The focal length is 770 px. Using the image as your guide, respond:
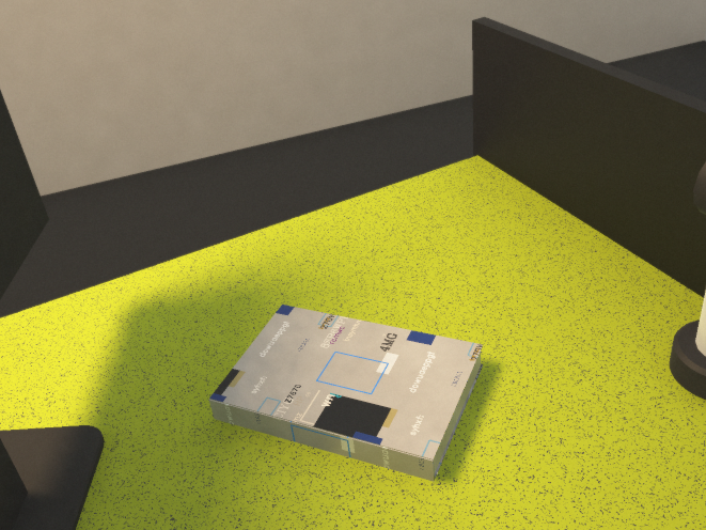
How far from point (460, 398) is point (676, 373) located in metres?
0.204

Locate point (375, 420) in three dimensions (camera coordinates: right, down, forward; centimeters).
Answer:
(2.0, 14.2, 70.1)

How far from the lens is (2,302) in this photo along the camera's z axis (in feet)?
8.241

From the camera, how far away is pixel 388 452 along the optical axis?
2.218 feet

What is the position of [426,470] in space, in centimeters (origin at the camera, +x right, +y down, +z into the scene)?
(6.4, 17.8, 66.9)

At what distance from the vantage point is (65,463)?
0.714 m

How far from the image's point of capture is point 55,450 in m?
0.729

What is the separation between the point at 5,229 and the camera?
74.0 centimetres

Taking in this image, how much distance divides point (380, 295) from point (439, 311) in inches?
2.95

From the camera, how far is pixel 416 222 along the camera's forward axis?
102.2 centimetres

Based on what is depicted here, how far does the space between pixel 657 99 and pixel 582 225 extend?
0.211 meters

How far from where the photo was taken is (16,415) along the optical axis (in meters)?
0.789

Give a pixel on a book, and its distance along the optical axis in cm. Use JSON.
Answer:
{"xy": [353, 389], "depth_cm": 73.6}

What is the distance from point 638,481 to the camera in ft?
2.152

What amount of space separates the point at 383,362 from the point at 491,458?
0.141 meters
